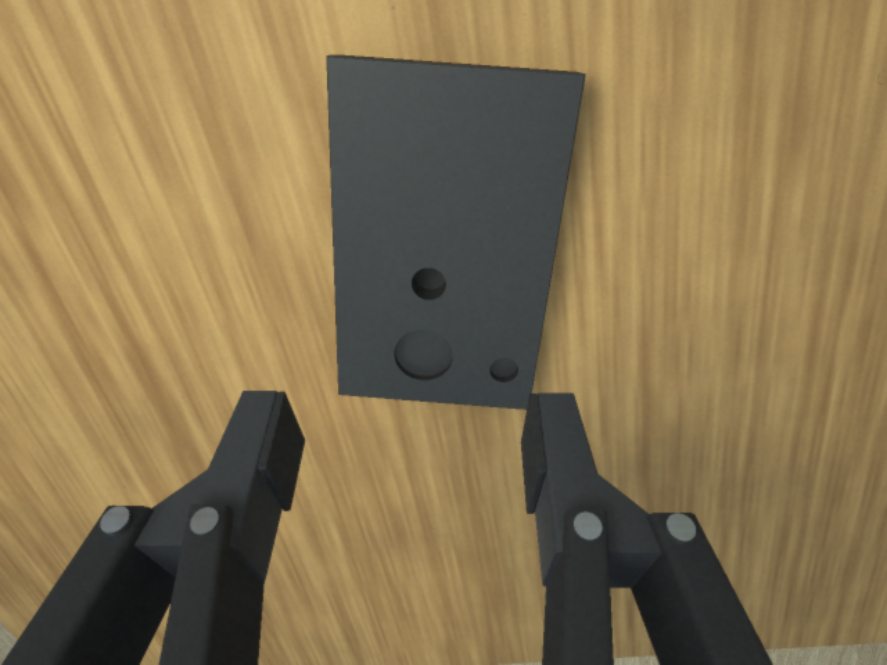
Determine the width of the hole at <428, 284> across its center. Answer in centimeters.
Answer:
1.2
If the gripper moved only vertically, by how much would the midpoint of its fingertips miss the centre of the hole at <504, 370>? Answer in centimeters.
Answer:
4.4
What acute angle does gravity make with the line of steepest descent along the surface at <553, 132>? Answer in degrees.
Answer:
90
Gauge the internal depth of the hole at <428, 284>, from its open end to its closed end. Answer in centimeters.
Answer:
0.9
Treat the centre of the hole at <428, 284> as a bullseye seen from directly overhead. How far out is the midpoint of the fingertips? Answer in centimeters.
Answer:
0.2
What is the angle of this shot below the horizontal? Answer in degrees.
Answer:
62
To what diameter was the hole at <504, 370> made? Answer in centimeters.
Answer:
1.1
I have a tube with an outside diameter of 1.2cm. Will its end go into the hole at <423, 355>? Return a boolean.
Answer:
true
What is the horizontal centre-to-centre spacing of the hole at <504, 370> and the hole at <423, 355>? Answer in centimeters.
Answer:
3.0
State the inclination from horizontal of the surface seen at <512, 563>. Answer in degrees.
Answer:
0
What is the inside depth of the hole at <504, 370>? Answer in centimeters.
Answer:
0.4
